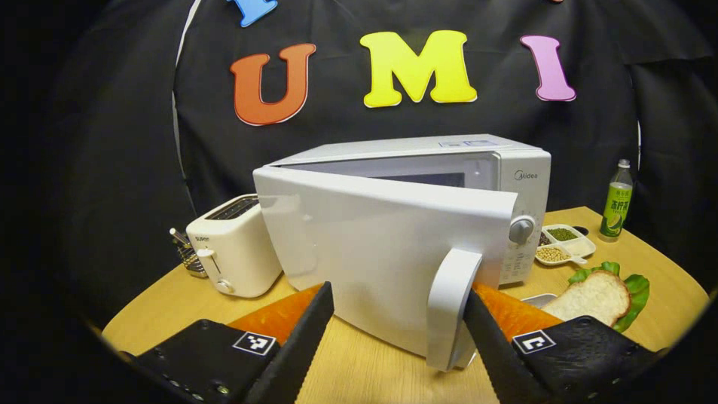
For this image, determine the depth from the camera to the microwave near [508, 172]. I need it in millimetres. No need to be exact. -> roughly 235 mm
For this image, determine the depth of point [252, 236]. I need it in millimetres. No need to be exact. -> roughly 367 mm
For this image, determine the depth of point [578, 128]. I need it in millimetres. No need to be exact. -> roughly 497 mm
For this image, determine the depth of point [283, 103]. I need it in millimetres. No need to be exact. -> roughly 632 mm
